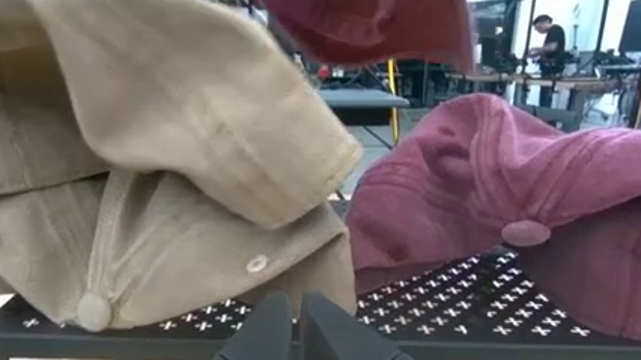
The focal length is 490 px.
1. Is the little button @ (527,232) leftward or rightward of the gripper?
right
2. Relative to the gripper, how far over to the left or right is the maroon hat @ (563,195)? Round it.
12 cm right
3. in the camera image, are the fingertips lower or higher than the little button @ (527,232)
lower
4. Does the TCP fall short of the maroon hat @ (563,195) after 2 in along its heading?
yes
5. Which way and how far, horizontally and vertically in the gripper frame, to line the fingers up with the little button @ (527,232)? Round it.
12 cm right, 3 cm down
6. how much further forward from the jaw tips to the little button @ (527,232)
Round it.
12 cm
